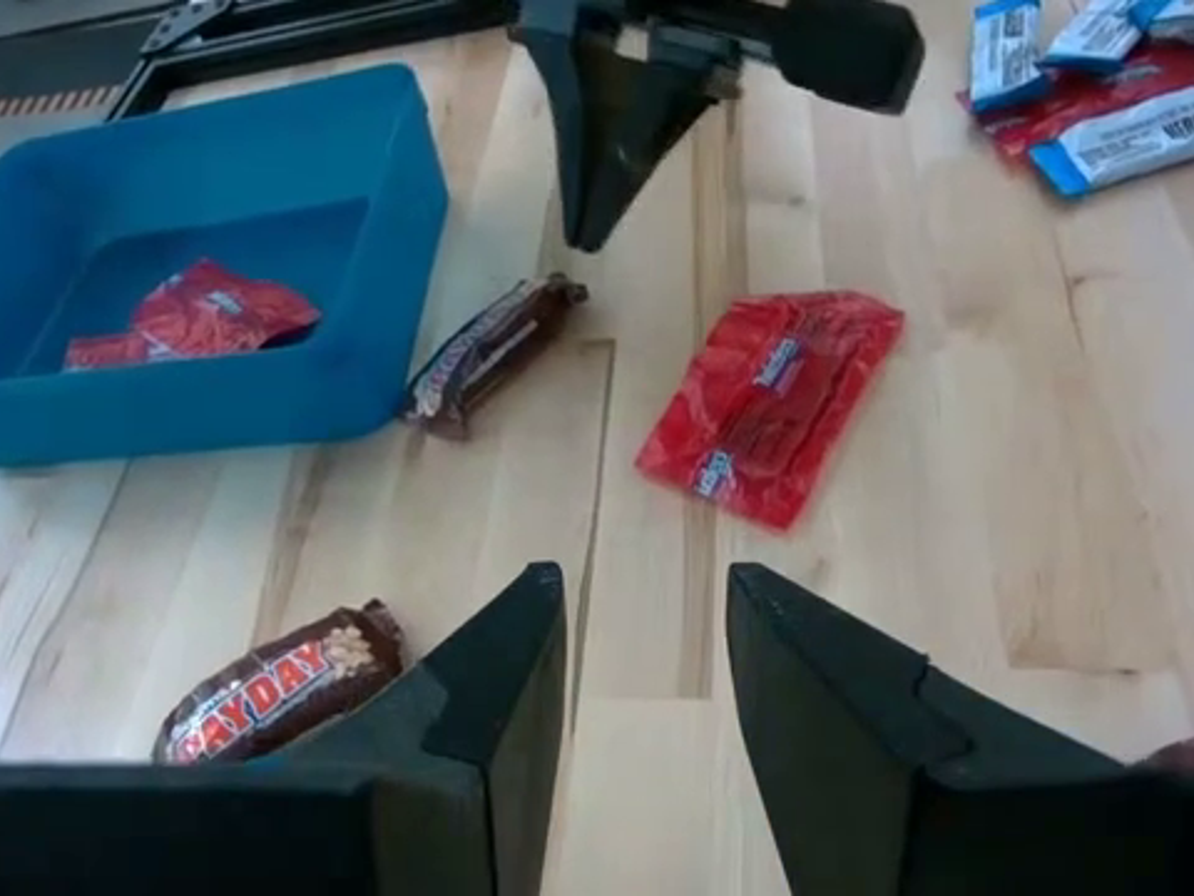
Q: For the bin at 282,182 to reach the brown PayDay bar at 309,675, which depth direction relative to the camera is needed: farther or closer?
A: closer
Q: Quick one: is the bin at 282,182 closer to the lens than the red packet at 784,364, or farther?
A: farther
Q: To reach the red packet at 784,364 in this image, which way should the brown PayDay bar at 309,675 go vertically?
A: up
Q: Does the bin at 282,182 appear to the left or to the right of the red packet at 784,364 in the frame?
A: left
